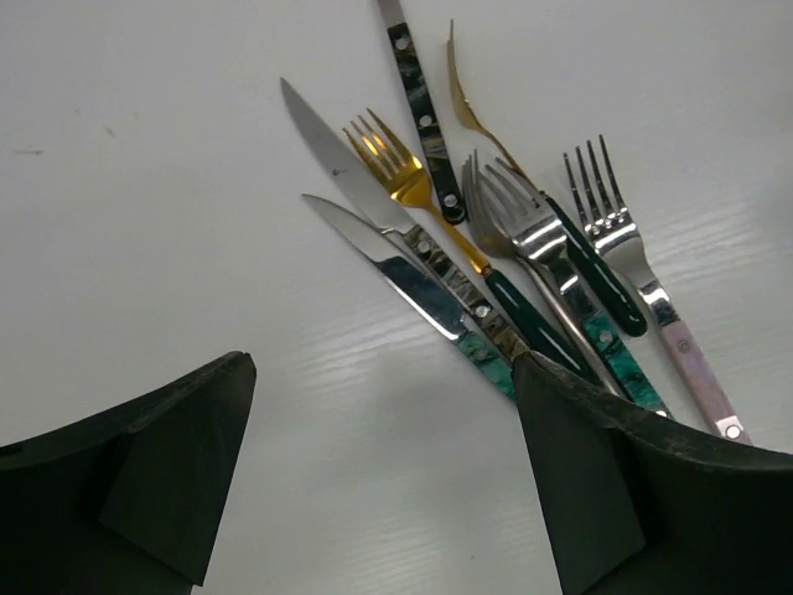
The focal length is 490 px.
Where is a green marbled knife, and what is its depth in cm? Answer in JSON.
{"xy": [423, 291], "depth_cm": 25.9}
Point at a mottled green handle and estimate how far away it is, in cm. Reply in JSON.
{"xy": [599, 327], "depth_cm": 24.0}
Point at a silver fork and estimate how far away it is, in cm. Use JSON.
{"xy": [612, 232], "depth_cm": 24.7}
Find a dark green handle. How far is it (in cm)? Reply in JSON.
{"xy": [543, 340], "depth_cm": 24.6}
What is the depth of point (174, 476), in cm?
9.9
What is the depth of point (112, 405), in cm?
28.2
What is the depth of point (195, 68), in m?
0.29
